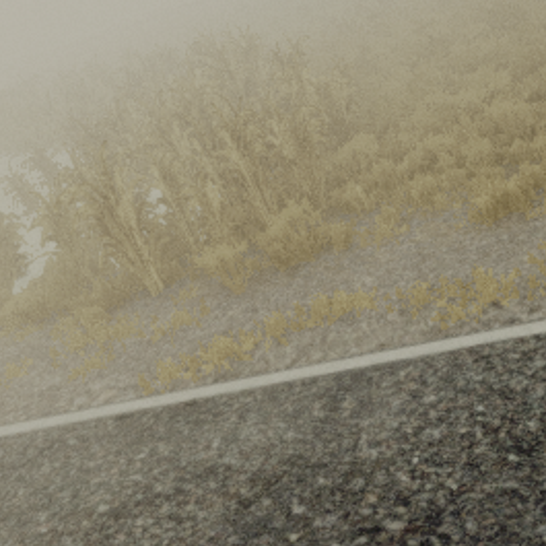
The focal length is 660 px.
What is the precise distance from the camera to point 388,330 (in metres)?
6.12

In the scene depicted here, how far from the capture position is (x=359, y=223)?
8.25m

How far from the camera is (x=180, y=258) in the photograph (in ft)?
31.3

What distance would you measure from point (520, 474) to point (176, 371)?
3.67 m

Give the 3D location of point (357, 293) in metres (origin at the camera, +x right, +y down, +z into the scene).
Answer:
(0.86, 0.17, 6.58)

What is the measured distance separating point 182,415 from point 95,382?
180 cm

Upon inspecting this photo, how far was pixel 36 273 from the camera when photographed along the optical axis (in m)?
13.4

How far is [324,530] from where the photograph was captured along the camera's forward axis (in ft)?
14.1

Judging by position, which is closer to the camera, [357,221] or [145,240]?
[357,221]

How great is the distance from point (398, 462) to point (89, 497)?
2.46 metres

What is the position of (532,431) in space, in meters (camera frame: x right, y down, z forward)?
(1.67, 0.99, 4.24)

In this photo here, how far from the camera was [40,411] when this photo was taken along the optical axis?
733 cm

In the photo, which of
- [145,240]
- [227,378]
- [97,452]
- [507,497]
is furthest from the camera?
[145,240]

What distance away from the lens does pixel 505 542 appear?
3692mm

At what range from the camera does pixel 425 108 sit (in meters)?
10.3

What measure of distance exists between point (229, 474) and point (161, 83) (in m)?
14.3

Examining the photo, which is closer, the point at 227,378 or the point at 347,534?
the point at 347,534

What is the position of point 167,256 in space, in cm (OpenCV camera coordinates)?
(-140, -29, 942)

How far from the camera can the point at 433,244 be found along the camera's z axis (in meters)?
7.10

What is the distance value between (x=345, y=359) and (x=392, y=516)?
70.0 inches

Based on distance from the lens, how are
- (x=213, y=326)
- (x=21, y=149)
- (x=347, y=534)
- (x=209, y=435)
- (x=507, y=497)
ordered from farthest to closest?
(x=21, y=149) → (x=213, y=326) → (x=209, y=435) → (x=347, y=534) → (x=507, y=497)

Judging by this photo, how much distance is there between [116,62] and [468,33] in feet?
80.3

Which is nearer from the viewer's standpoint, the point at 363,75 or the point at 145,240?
the point at 145,240
